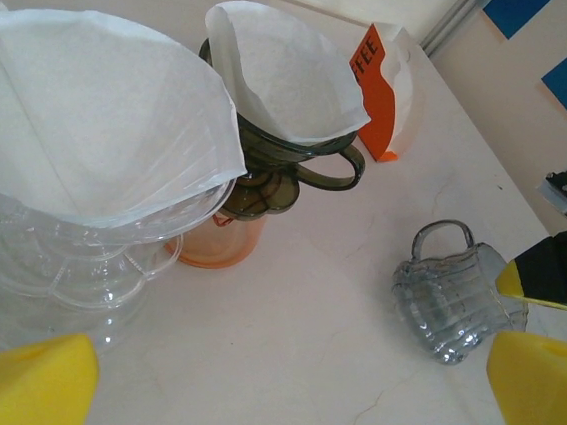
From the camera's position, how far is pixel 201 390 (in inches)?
10.92

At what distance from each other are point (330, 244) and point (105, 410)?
0.250 meters

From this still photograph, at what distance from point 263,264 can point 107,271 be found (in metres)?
0.180

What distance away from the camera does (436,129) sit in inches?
27.28

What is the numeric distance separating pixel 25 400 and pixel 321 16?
0.764 metres

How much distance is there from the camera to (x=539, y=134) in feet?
2.447

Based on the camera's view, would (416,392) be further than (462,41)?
No

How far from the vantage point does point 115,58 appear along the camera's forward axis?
0.169 meters

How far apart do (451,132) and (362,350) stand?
0.506 meters

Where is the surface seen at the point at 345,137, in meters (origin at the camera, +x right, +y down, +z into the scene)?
(0.036, -0.044, 0.230)

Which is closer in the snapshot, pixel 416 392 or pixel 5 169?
pixel 5 169

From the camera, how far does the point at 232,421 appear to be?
0.907ft

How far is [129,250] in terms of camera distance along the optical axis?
0.195 metres

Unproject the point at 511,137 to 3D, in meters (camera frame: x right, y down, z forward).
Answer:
(0.463, -0.152, 0.787)

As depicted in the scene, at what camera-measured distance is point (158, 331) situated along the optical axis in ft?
0.936

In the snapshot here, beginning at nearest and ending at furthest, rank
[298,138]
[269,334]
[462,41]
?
1. [298,138]
2. [269,334]
3. [462,41]

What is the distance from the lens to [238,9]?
23.0 centimetres

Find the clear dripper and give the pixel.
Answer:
(66, 258)
